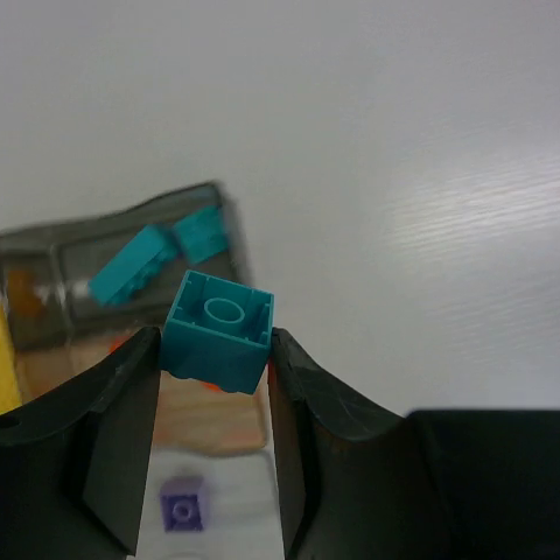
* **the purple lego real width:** 3.3 centimeters.
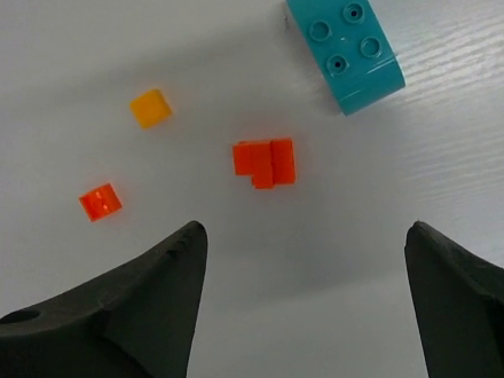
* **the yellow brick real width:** 1.8 centimeters.
